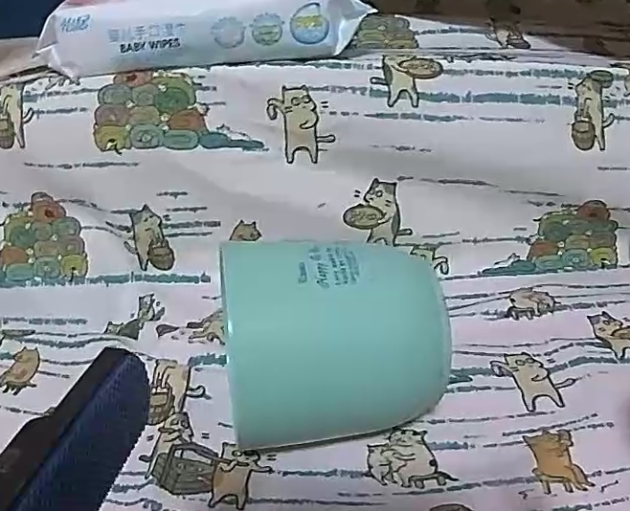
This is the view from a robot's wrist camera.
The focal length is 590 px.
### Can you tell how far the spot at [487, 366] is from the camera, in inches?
11.9 in.

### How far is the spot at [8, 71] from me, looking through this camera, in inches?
14.8 in.

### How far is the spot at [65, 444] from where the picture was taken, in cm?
8.6 cm.

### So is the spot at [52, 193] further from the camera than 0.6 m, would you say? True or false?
False.

